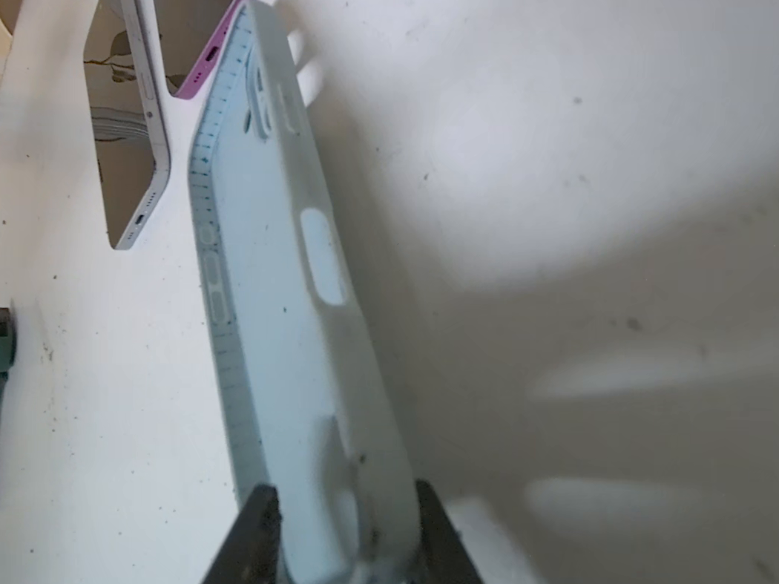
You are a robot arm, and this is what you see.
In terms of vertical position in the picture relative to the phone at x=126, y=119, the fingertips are further down.
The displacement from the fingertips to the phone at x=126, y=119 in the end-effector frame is 4.2in left, 0.7in up and 7.6in forward.
